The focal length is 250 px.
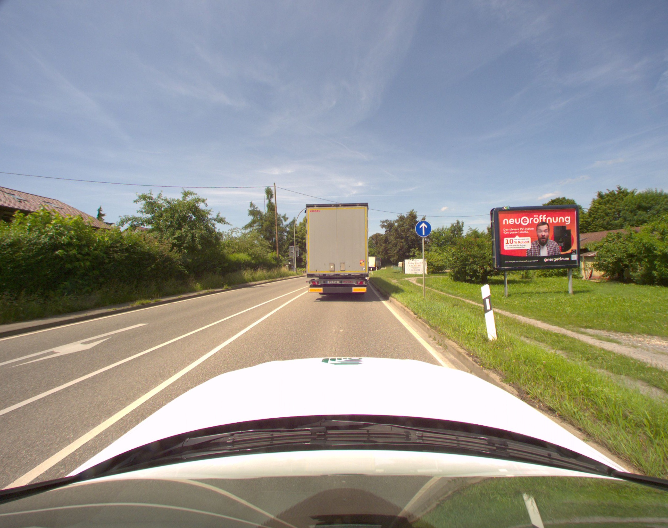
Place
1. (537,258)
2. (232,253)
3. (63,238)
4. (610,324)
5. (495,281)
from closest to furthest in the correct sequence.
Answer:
(610,324), (63,238), (537,258), (495,281), (232,253)

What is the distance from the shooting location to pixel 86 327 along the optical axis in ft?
20.9

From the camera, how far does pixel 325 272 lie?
10214mm

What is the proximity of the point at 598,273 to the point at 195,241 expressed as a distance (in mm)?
27207

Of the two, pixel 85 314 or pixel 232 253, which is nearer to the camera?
pixel 85 314

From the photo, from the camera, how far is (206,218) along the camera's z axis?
16098 mm

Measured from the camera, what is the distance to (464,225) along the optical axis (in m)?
43.4

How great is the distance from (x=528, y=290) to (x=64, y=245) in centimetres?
1976

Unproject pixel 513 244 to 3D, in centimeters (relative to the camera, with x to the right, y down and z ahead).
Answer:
(792, -79, 1131)

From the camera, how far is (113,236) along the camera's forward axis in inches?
410

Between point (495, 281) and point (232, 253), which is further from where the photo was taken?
point (232, 253)

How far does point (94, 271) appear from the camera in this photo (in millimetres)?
9258

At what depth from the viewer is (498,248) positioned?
11.3 metres

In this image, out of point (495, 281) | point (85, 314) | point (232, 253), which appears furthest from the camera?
point (232, 253)

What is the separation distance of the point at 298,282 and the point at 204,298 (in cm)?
982

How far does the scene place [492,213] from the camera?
37.9 feet

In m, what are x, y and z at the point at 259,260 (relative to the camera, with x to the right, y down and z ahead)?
(-8.26, -0.17, 26.17)

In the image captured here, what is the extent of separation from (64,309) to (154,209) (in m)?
9.46

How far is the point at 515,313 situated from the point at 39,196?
4539 centimetres

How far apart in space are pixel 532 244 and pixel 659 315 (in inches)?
189

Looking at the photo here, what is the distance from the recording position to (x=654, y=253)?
41.1 feet

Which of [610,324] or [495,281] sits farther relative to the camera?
[495,281]

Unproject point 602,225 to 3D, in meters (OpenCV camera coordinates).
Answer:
(38.74, -5.35, 36.62)
